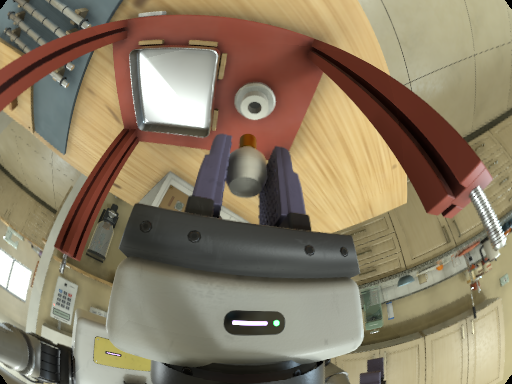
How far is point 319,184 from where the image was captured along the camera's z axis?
1.165ft

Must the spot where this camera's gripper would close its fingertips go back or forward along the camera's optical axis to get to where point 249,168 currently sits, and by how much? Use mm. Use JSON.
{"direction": "back", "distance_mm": 20}

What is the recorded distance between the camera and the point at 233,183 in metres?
0.11

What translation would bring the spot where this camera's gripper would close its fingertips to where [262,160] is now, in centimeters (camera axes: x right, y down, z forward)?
(1.0, 0.1, -1.0)

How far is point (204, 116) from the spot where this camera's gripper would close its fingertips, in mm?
129

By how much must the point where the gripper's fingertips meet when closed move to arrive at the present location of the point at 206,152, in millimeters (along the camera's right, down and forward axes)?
(-75, -43, 168)

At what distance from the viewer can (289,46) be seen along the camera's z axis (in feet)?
0.50

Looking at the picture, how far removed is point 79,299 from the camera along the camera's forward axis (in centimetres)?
68.7

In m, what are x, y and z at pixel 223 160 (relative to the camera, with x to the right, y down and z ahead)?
(-0.017, -0.016, 0.097)

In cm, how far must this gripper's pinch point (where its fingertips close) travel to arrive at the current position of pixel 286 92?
12.0

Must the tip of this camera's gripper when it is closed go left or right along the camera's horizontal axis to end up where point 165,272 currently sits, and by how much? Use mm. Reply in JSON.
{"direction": "left", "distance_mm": 22}

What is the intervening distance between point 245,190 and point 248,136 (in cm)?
4.9

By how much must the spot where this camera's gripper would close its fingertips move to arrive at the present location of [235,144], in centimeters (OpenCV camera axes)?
(-2.2, -4.4, 12.5)

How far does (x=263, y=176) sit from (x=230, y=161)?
0.02 m

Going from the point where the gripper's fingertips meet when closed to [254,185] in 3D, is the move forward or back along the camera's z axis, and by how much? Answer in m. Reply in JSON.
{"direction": "back", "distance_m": 0.018}

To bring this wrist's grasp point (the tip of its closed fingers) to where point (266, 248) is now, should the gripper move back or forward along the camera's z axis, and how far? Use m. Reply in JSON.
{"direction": "back", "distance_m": 0.064}

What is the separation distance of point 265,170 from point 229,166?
2.2 centimetres

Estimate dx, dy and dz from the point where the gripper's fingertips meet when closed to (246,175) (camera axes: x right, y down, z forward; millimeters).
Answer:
(1, 12, -21)

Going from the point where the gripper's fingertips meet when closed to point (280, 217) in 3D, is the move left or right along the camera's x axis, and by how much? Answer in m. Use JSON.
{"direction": "right", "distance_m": 0.018}

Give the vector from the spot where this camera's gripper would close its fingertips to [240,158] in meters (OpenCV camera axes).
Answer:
(-0.003, 0.001, -0.017)
